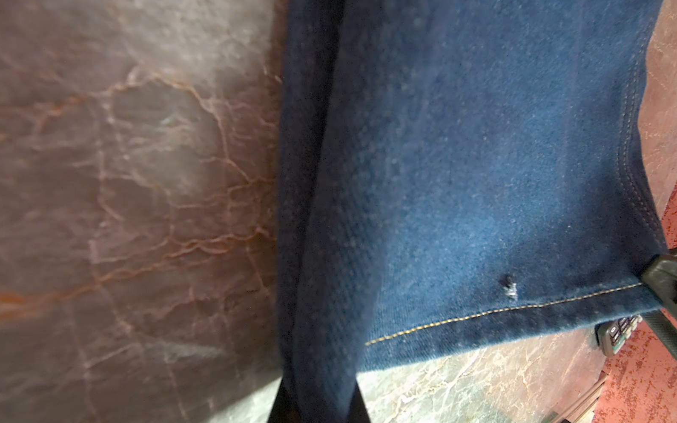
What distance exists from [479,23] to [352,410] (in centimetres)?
10.2

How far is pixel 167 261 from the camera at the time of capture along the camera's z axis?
0.07m

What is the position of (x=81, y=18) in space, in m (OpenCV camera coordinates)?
(-0.048, -0.033, 0.049)

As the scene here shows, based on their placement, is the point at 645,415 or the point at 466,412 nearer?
the point at 466,412

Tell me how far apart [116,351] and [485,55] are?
125 millimetres

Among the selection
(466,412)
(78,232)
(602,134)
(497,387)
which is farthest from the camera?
(497,387)

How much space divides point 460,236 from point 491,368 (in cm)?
16.3

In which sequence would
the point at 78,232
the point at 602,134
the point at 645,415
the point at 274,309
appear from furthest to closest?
the point at 645,415 > the point at 602,134 > the point at 274,309 > the point at 78,232

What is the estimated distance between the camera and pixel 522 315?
135 mm

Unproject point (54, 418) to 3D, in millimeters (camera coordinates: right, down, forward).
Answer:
(-66, 45, 62)

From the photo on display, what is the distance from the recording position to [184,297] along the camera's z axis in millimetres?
73

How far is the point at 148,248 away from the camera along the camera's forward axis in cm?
6.5

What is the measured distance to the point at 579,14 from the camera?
116 mm

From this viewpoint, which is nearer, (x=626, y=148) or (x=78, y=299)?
(x=78, y=299)

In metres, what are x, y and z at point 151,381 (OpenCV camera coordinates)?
(-0.050, 0.042, 0.073)

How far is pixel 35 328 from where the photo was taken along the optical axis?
0.06 metres

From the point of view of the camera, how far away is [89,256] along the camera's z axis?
58mm

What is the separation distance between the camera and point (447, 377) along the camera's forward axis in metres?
0.18

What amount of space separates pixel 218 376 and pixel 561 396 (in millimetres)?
468

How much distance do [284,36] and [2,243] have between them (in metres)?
0.07

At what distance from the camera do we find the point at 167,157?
0.207ft
